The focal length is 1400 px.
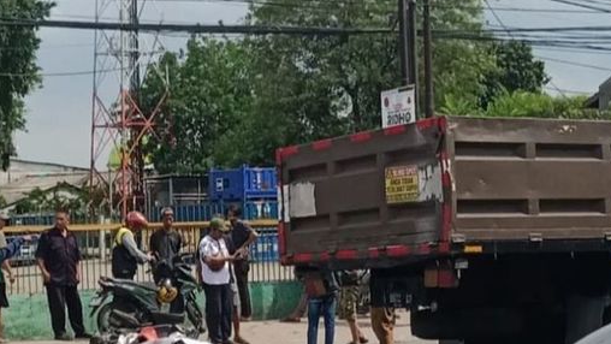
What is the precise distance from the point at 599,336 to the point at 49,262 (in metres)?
13.4

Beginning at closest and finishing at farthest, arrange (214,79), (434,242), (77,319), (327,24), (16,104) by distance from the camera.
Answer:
(434,242) → (77,319) → (327,24) → (16,104) → (214,79)

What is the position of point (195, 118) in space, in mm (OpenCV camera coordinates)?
(-5984, -2910, 76124)

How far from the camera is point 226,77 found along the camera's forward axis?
77.2m

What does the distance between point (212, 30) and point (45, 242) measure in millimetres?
8903

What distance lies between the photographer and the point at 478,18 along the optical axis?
1933 inches

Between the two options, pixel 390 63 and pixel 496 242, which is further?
pixel 390 63

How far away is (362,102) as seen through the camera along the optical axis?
49.7m

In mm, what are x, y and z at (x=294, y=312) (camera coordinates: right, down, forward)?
(-172, 2108, 21088)

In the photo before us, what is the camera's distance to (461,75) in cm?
5003

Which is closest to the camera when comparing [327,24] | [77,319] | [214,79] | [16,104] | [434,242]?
[434,242]

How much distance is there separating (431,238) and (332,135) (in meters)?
39.6

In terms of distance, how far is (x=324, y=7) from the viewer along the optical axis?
4769 centimetres

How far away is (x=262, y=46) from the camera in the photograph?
5012cm

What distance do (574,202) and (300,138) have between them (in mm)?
39059

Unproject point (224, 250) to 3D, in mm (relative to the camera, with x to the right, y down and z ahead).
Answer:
(-1040, 1009, 17955)

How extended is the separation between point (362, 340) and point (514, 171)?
654 cm

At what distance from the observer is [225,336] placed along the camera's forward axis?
1804 cm

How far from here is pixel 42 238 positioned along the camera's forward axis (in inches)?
734

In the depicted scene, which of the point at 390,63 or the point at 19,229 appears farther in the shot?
the point at 390,63

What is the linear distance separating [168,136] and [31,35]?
57.4 feet

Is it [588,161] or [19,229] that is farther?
[19,229]

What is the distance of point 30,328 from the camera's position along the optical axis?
63.3ft
